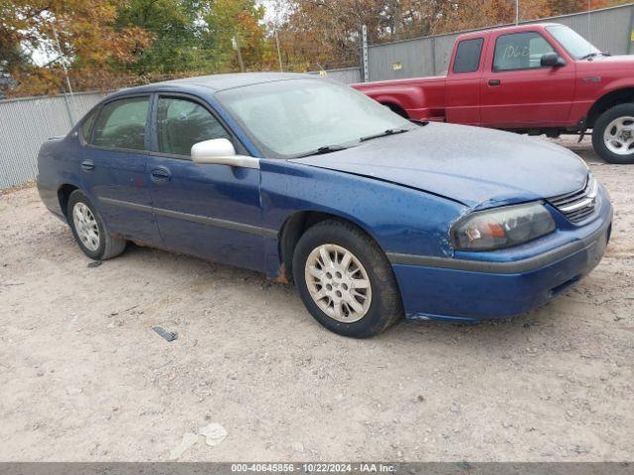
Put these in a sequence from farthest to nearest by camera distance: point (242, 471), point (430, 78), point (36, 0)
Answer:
point (36, 0), point (430, 78), point (242, 471)

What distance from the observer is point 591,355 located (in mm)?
2914

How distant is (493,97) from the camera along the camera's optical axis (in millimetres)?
7645

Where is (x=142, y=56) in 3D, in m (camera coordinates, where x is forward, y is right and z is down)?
(18.09, -5.72, -5.92)

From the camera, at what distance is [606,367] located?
9.19ft

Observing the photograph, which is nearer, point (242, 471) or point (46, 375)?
point (242, 471)

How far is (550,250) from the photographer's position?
2793mm

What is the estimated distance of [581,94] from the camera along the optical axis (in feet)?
22.8

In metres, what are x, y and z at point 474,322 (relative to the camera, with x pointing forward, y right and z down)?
(2.91, 0.83, 0.45)

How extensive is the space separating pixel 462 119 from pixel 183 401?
6332mm

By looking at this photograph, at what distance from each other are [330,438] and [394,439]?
0.97ft

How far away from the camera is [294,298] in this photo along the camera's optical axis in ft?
13.4

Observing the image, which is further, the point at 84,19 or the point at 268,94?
the point at 84,19

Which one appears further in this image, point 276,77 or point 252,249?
point 276,77

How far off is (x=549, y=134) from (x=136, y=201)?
567 cm

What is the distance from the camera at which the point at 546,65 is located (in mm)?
7180

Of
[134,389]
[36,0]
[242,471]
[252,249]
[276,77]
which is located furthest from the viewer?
[36,0]

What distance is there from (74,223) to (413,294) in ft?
12.8

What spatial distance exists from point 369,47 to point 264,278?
15.5m

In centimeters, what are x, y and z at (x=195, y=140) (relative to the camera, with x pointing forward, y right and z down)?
(399, -88, -70)

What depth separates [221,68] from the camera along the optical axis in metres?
19.6

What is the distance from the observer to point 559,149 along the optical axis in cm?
373

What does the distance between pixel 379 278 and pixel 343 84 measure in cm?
225
